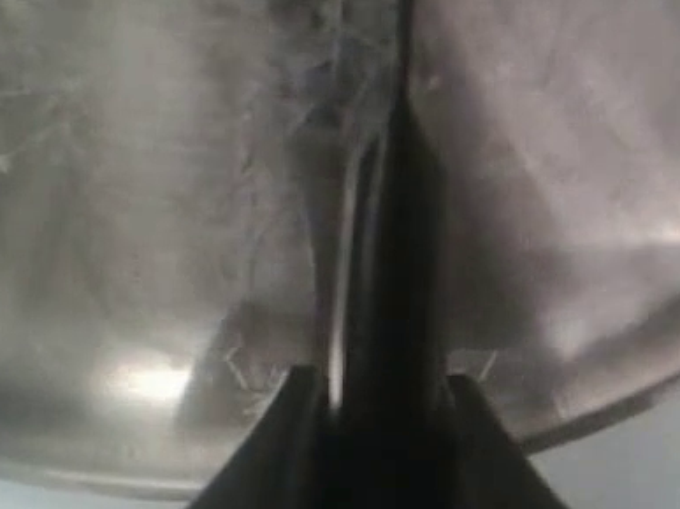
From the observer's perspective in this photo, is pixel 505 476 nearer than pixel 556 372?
Yes

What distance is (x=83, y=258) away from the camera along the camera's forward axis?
13.8cm

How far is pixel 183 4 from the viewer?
4.95 inches

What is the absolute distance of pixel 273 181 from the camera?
13.3cm

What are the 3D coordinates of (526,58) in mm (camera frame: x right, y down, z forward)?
(27, -29, 127)

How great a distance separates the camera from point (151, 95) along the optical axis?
0.426 feet

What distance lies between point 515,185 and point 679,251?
0.092ft

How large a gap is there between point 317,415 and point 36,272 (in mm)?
58

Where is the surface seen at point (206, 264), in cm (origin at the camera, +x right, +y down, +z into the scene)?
(-2.1, 0.2, 13.7)

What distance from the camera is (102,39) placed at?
128 millimetres

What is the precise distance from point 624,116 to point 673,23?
0.015 metres

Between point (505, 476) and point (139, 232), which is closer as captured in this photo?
point (505, 476)

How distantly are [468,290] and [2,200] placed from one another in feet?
0.241

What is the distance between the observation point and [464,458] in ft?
0.300

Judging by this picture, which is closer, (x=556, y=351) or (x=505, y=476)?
(x=505, y=476)

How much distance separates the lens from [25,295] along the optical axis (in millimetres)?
140

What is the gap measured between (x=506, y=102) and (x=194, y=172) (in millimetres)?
49

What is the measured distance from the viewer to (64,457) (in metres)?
0.147

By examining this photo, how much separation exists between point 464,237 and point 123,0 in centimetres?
6.1

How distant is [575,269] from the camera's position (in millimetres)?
137

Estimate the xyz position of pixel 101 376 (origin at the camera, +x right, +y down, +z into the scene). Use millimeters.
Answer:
(-39, 20, 143)
